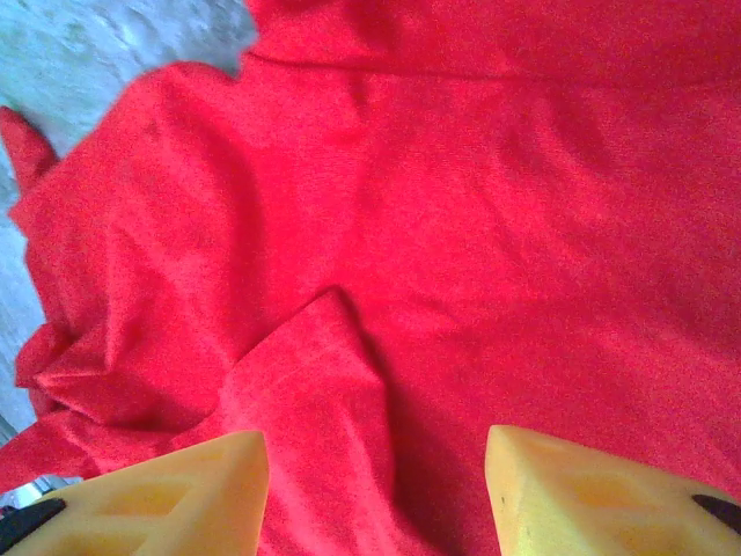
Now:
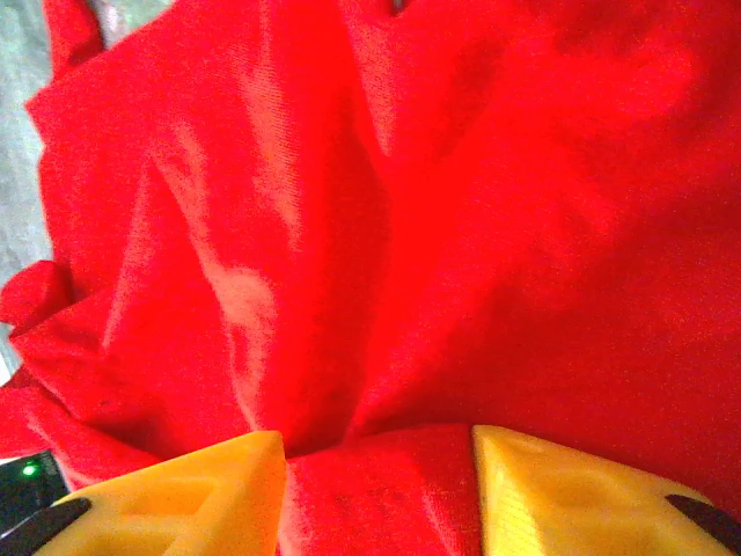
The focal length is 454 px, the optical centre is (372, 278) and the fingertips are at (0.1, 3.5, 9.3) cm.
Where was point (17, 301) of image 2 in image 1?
[31, 358]
